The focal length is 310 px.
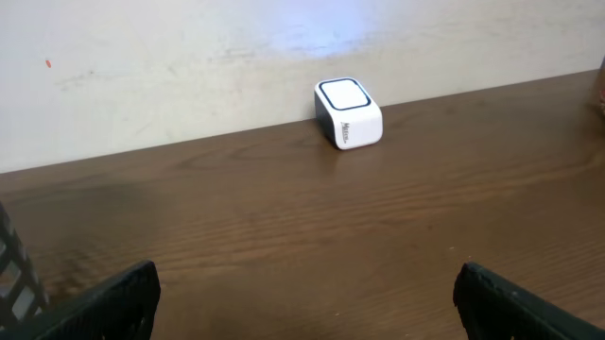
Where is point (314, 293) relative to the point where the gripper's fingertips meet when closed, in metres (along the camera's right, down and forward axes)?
(0.010, 0.080, 0.190)

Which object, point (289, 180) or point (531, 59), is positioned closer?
point (289, 180)

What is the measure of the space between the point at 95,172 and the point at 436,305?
53.3 cm

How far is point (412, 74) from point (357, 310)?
0.551m

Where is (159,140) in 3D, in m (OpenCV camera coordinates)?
(-0.273, -0.057, 0.573)

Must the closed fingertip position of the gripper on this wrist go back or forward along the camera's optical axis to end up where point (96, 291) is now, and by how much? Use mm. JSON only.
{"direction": "back", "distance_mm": 24}

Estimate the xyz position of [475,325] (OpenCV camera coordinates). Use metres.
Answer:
(0.047, 0.043, 0.085)

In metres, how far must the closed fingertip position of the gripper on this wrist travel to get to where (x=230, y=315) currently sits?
0.210

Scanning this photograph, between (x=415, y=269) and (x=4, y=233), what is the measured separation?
0.325 m

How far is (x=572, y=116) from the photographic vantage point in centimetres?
57.9

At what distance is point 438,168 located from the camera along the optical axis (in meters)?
0.452

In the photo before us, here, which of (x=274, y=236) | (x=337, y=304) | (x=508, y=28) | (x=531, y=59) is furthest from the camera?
(x=531, y=59)

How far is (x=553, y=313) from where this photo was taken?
0.206 feet

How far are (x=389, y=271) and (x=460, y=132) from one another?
1.175 feet

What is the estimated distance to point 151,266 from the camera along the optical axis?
0.306 ft

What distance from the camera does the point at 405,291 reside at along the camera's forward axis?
0.280 metres

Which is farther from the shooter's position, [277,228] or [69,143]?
[69,143]

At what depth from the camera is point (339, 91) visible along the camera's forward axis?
53.5 centimetres

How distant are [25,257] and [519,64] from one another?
3.106 ft

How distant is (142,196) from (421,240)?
37.5 centimetres

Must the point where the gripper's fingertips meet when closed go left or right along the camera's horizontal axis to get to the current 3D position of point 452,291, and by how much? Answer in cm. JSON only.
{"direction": "right", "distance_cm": 13.4}

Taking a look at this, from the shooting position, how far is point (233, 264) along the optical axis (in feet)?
1.050

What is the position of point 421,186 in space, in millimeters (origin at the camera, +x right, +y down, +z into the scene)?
(158, 22, 417)

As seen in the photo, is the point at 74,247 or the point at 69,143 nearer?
the point at 74,247

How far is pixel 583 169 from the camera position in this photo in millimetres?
429

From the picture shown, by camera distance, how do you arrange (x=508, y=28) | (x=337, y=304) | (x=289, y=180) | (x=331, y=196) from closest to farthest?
(x=337, y=304) → (x=331, y=196) → (x=289, y=180) → (x=508, y=28)

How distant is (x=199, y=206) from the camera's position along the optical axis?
0.410 metres
